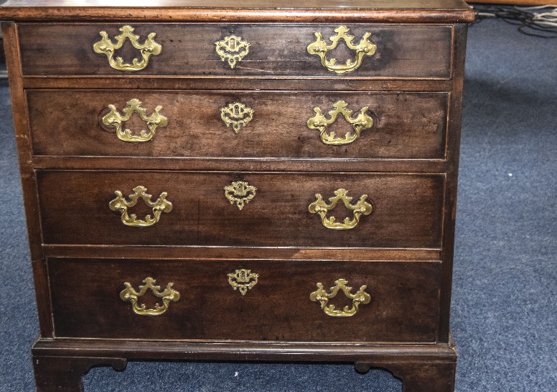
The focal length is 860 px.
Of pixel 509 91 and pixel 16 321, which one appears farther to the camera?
pixel 509 91

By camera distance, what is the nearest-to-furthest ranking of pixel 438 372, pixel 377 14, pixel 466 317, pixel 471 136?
1. pixel 377 14
2. pixel 438 372
3. pixel 466 317
4. pixel 471 136

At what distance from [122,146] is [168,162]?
3.5 inches

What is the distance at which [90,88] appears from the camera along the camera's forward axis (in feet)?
5.05

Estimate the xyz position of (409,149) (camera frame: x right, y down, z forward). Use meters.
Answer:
(0.24, -0.09, 1.58)

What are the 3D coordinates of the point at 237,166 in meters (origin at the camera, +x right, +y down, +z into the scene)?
(-0.08, -0.05, 1.60)

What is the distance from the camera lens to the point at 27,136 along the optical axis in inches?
61.9

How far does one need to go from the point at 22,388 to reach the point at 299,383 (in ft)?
1.92

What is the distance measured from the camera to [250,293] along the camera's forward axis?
170 centimetres

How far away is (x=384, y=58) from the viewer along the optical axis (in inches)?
59.5

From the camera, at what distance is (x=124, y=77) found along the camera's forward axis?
1525 mm

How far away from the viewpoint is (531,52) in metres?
4.35

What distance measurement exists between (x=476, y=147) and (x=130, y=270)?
1797 mm

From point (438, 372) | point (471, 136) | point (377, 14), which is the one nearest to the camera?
point (377, 14)

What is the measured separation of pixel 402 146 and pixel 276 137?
9.1 inches

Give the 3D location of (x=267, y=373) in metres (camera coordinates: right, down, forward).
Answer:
(-0.02, 0.38, 1.86)

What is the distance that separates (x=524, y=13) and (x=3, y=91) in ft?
9.96

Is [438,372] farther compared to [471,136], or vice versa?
[471,136]

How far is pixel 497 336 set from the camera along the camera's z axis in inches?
78.9

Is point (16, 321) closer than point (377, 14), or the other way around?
point (377, 14)

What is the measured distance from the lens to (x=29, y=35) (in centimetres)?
150

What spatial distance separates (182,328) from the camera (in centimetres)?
174

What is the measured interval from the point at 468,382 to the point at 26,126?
41.2 inches
